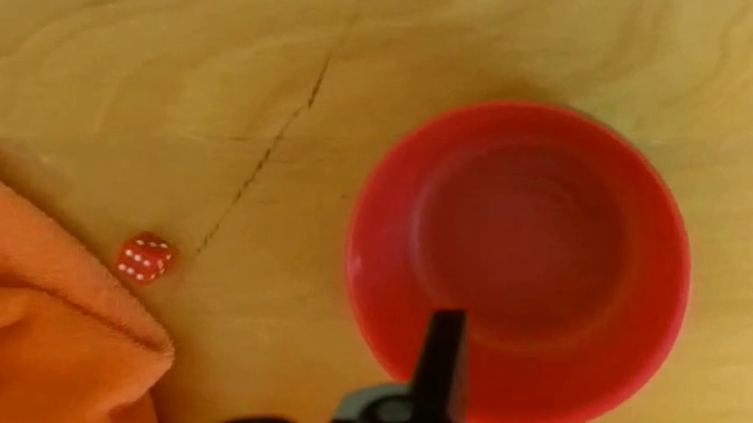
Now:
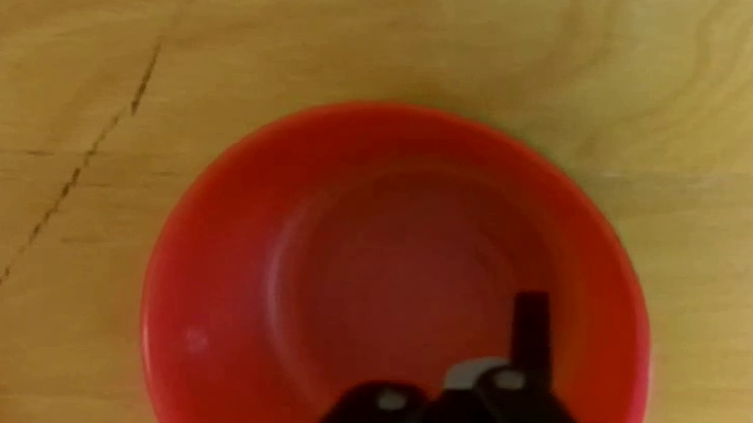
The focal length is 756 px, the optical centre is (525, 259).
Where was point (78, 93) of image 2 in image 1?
[270, 94]
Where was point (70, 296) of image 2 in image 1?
[263, 243]
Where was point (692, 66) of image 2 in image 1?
[717, 61]
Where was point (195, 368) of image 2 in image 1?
[374, 287]
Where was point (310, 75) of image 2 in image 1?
[438, 77]
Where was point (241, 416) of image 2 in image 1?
[402, 321]
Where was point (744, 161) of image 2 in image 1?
out of view
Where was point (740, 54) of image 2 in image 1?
[752, 51]
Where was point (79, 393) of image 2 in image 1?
[269, 314]
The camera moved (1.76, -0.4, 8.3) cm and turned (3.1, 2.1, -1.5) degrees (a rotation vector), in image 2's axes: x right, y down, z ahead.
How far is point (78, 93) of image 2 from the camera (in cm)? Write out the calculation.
Same point in image 1: (270, 94)
Lens distortion: small
Corrected for the turn = (270, 94) rotated by (-3.1, -2.1, 1.5) degrees = (246, 128)
Parallax in x = 246 − 78 = 168 px
Pixels from centre = 246 − 525 = -279 px
Depth = (focal length × move right − pixels from centre × move ahead) / parallax = (756 × 1.76 − (-279) × 8.3) / 168 = (1330.56 − (-2315.7)) / 168 = 3646.26 / 168 = 21.7 cm
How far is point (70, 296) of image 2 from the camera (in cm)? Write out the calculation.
Same point in image 1: (263, 243)
Lens distortion: small
Corrected for the turn = (263, 243) rotated by (-3.1, -2.1, 1.5) degrees = (232, 277)
Parallax in x = 232 − 70 = 162 px
Pixels from centre = 232 − 525 = -293 px
Depth = (focal length × move right − pixels from centre × move ahead) / parallax = (756 × 1.76 − (-293) × 8.3) / 162 = (1330.56 − (-2431.9)) / 162 = 3762.46 / 162 = 23.2 cm
